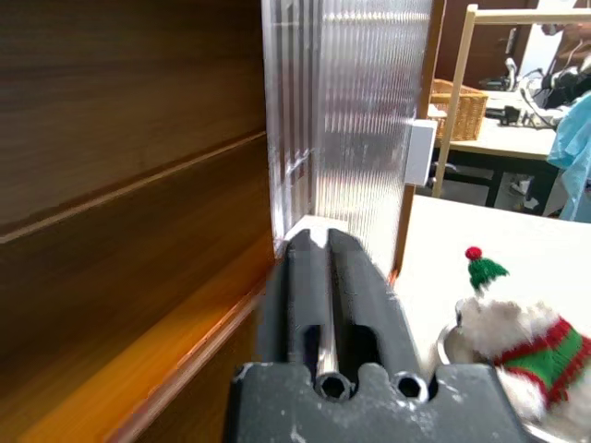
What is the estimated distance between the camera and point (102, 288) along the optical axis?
11.1 cm

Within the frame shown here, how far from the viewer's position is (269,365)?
0.198ft

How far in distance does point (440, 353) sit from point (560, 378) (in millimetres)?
85

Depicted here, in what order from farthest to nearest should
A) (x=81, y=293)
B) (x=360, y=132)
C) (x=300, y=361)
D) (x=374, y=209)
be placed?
(x=374, y=209) → (x=360, y=132) → (x=81, y=293) → (x=300, y=361)

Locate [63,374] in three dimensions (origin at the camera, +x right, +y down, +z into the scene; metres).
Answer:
(-0.055, 0.036, 0.084)

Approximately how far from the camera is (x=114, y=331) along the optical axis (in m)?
0.10

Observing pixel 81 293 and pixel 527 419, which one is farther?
pixel 527 419

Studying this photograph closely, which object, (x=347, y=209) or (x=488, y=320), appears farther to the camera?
(x=488, y=320)

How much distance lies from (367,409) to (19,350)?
0.09 meters

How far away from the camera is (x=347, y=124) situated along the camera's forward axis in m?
0.15

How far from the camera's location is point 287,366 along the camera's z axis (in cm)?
6.0

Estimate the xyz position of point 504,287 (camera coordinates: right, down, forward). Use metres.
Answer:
(0.154, 0.048, 0.266)

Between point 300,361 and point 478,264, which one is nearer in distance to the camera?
point 300,361

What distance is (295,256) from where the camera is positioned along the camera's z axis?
0.292 feet

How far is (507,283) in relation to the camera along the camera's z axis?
267 mm

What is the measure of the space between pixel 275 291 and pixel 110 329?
0.161ft

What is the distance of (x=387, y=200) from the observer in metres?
0.28

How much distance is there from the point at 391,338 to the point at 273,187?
0.204 feet

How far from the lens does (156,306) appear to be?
0.342 feet

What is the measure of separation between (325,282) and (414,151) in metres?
0.27

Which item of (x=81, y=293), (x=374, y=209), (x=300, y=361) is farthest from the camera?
(x=374, y=209)

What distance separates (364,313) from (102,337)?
69 mm

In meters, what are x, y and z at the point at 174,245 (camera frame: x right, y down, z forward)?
(-0.044, 0.008, 0.132)
